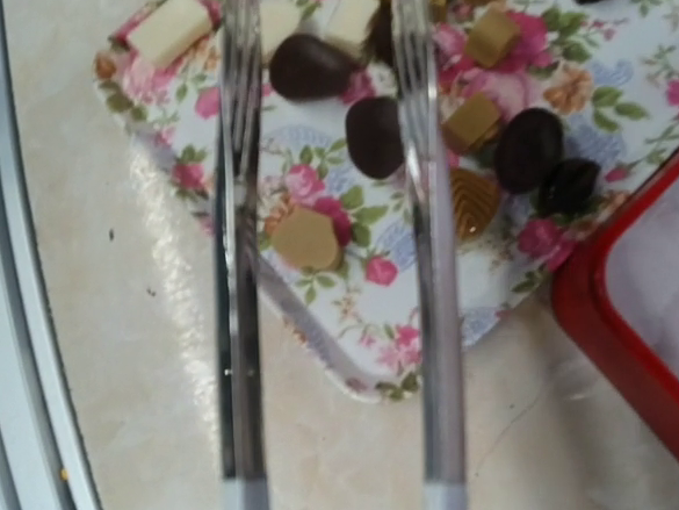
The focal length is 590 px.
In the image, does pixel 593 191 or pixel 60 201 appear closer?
pixel 593 191

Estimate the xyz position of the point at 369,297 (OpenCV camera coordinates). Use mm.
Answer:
(12, 17, 240)

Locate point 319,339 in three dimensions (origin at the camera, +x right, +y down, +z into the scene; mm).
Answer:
(-8, 34, 233)

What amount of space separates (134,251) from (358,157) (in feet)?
0.361

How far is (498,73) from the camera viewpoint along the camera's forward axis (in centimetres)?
24.9

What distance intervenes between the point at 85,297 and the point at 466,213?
0.171 meters

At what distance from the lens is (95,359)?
252 mm

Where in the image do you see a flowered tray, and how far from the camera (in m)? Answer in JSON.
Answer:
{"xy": [367, 325], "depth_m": 0.239}

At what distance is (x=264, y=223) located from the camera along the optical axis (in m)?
0.250

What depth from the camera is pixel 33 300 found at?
26.0 centimetres

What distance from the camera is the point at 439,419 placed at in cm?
8.2

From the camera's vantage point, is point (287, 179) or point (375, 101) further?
point (287, 179)

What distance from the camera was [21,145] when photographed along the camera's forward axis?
10.81 inches

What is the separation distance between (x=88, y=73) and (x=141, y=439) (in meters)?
0.179

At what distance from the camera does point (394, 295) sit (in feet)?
0.784

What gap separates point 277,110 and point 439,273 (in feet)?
0.613

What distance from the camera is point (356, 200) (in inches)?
9.72

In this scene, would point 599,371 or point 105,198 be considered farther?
point 105,198
